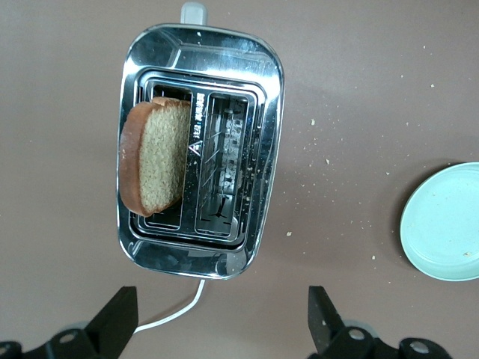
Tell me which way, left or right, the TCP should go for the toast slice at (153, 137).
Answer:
Left
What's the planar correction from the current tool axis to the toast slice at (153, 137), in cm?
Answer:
Left by 6.4 centimetres, up by 9.3 centimetres
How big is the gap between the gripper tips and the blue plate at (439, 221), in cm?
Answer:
Roughly 44.9 centimetres
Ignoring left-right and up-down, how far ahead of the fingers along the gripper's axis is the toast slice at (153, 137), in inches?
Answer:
Roughly 3.4 inches
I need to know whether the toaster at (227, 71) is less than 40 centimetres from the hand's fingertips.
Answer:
Yep
